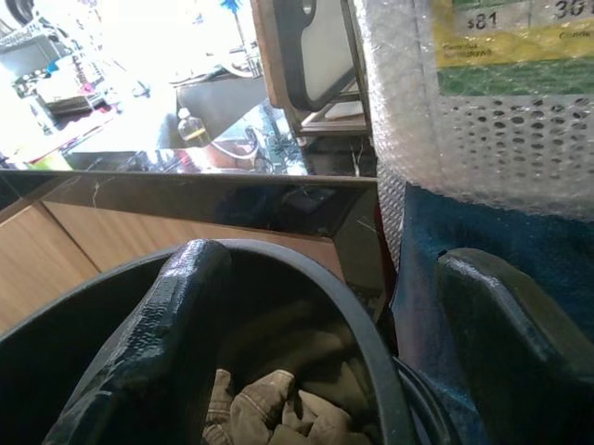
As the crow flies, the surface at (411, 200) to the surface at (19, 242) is 1.148 meters.
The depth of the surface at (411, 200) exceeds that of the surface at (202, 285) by 0.210 meters.
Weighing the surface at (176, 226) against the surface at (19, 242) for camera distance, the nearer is the surface at (176, 226).
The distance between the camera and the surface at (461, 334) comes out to 0.089 meters.
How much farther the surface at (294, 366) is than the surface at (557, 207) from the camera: 0.104 meters.
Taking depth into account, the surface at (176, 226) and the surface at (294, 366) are 0.558 meters apart.
